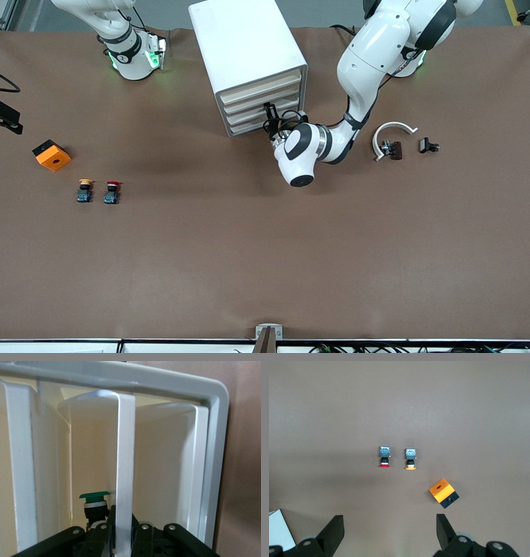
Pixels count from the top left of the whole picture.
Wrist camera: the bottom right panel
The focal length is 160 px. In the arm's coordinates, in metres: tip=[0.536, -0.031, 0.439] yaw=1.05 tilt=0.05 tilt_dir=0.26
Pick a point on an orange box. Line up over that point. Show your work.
Orange box: at (444, 492)
Where the gripper would land: (392, 457)
Error right in the image ≈ 0.181 m
Error up in the image ≈ -0.118 m
Image right, in the arm's axes = (cos(yaw), sin(yaw)) = (cos(1.05), sin(1.05)) = (0.498, 0.867)
Image up, in the arm's axes = (-sin(yaw), cos(yaw)) = (-0.867, 0.498)
Move = error right * image right + error up * image up = 0.181 * (0.498, 0.867) + (-0.118) * (-0.867, 0.498) = (0.192, 0.098) m
New position = tip + move = (0.536, -0.031) + (0.192, 0.098) = (0.728, 0.067) m
Length of the move = sqrt(0.192^2 + 0.098^2) = 0.216 m
Lined up to begin with (within 0.02 m)? 0.216 >= 0.02, so no
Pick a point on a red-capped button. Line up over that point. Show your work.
Red-capped button: at (384, 457)
Where the gripper would land: (392, 457)
Error right in the image ≈ -0.028 m
Error up in the image ≈ 0.007 m
Image right, in the arm's axes = (cos(yaw), sin(yaw)) = (cos(1.05), sin(1.05)) = (0.498, 0.867)
Image up, in the arm's axes = (-sin(yaw), cos(yaw)) = (-0.867, 0.498)
Move = error right * image right + error up * image up = -0.028 * (0.498, 0.867) + 0.007 * (-0.867, 0.498) = (-0.020, -0.021) m
New position = tip + move = (0.536, -0.031) + (-0.020, -0.021) = (0.516, -0.052) m
Length of the move = sqrt((-0.020)^2 + (-0.021)^2) = 0.029 m
Lined up to begin with (within 0.02 m)? 0.029 >= 0.02, so no
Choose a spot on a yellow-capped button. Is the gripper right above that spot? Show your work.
Yellow-capped button: at (410, 458)
Where the gripper would land: (392, 457)
Error right in the image ≈ 0.067 m
Error up in the image ≈ -0.001 m
Image right, in the arm's axes = (cos(yaw), sin(yaw)) = (cos(1.05), sin(1.05)) = (0.498, 0.867)
Image up, in the arm's axes = (-sin(yaw), cos(yaw)) = (-0.867, 0.498)
Move = error right * image right + error up * image up = 0.067 * (0.498, 0.867) + (-0.001) * (-0.867, 0.498) = (0.034, 0.058) m
New position = tip + move = (0.536, -0.031) + (0.034, 0.058) = (0.570, 0.027) m
Length of the move = sqrt(0.034^2 + 0.058^2) = 0.067 m
Lined up (within 0.02 m)? 0.067 >= 0.02, so no
